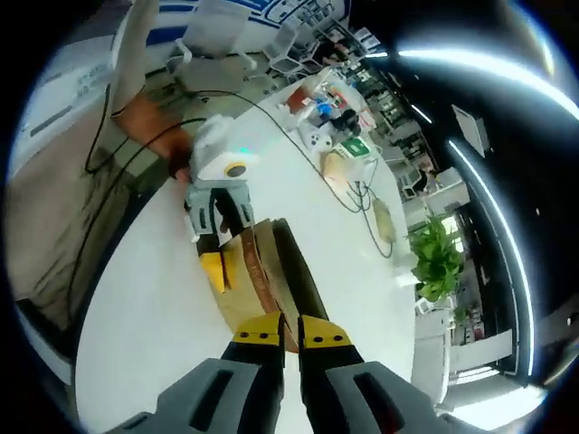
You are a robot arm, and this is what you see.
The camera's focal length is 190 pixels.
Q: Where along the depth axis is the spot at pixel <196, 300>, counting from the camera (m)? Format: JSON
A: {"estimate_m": 0.225}
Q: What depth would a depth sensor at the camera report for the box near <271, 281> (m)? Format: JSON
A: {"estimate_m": 0.149}
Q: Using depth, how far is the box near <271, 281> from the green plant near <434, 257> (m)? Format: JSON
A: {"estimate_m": 0.686}
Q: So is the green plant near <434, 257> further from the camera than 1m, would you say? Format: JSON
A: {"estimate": false}
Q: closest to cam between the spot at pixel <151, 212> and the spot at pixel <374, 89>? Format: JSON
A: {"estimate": "spot at pixel <151, 212>"}
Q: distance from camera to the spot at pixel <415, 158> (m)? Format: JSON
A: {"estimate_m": 4.747}
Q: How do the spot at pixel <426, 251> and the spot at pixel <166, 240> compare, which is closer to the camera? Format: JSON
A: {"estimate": "spot at pixel <166, 240>"}
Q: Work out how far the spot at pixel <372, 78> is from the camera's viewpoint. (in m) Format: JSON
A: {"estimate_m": 4.208}
